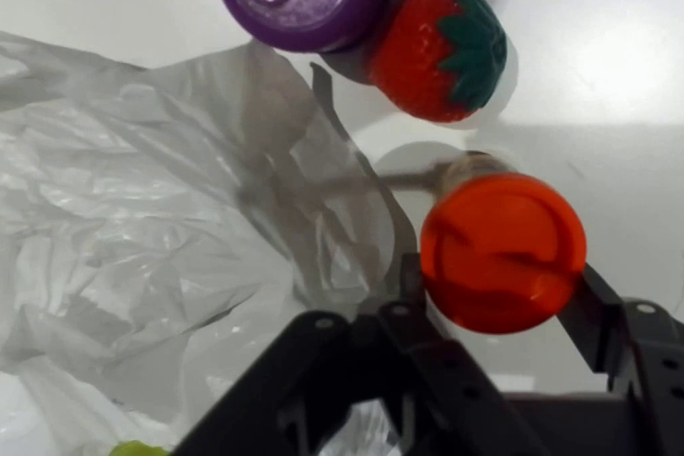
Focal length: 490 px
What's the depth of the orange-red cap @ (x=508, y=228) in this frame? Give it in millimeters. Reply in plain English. The z-distance from the camera to the orange-red cap @ (x=508, y=228) is 144 millimeters.
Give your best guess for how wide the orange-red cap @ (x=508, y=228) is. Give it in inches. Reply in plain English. The orange-red cap @ (x=508, y=228) is roughly 1.9 inches across.
